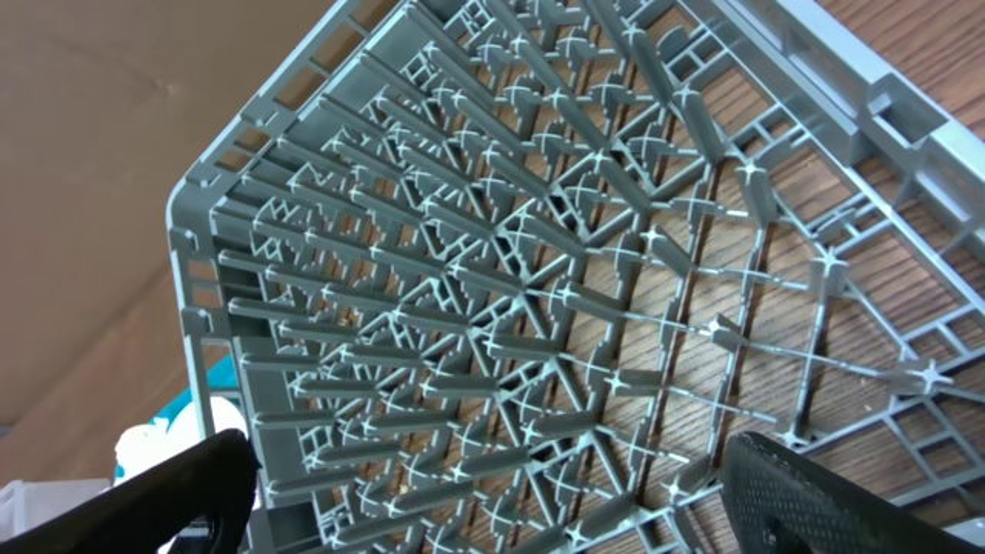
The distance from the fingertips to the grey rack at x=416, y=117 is 369 mm.
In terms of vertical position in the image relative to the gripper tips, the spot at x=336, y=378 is further up.
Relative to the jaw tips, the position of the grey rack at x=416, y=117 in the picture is higher.
